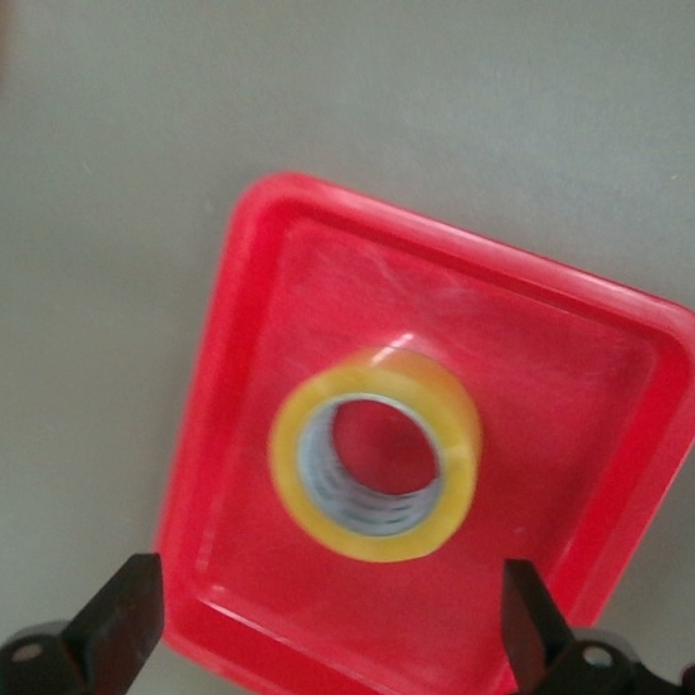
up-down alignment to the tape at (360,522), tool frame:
down by 5.1 cm
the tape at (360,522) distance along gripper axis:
16.0 cm
